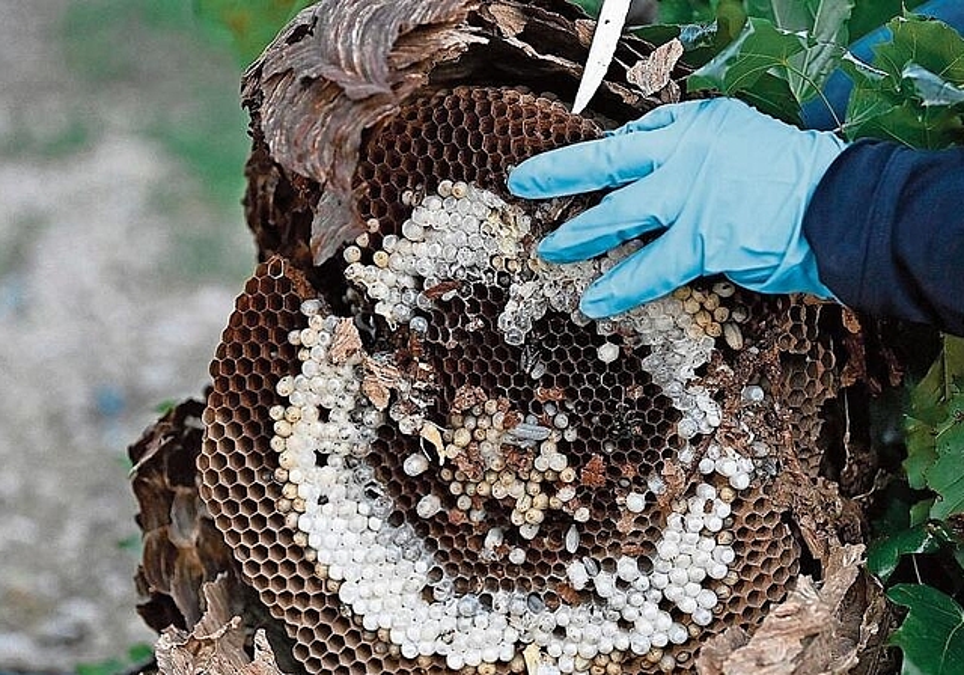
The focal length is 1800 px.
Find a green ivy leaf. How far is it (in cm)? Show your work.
Location: (749, 59)
Edges: (689, 88), (805, 35)
Apparent size = √((805 − 689)² + (88 − 35)²) = 128 px
Real size ≈ 7.5 cm
Distance from the camera = focal length × real size / apparent size = 1800 × 7.5 / 128 = 105.5 cm
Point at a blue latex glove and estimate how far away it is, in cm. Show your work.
Location: (690, 198)
Edges: (512, 192), (814, 189)
Apparent size = √((814 − 512)² + (192 − 189)²) = 302 px
Real size ≈ 18.0 cm
Distance from the camera = focal length × real size / apparent size = 1800 × 18.0 / 302 = 107.3 cm
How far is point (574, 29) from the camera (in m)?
1.09
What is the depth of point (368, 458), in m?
1.13
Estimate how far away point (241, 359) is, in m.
1.11
